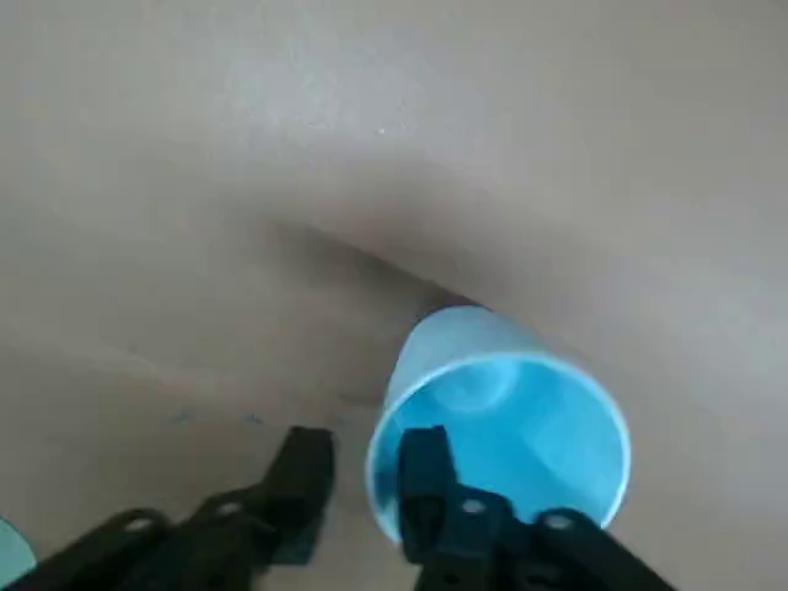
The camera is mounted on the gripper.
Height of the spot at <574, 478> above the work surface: 6cm
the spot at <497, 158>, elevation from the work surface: 0cm
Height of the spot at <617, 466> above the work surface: 8cm
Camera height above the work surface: 20cm
